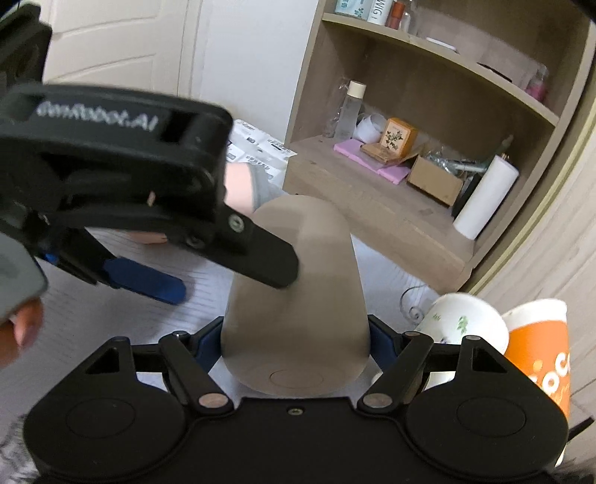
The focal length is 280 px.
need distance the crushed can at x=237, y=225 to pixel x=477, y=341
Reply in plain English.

This photo doesn't show any crushed can.

Next, the distance between pixel x=344, y=75 and the white paper cup at x=462, y=324. Reply in plain English.

Roughly 63.2 centimetres in a straight line.

